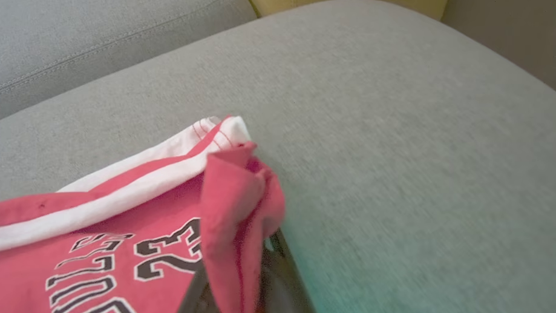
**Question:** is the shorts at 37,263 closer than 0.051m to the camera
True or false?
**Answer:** False.

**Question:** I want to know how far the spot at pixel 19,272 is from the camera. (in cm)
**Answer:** 10.2cm, roughly.

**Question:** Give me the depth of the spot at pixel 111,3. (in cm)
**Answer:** Maybe 41.7cm.

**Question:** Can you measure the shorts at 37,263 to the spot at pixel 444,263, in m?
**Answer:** It's about 0.172m.

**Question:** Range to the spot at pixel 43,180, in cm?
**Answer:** Close to 18.2cm.

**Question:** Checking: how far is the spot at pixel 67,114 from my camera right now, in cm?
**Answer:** Maybe 23.5cm.

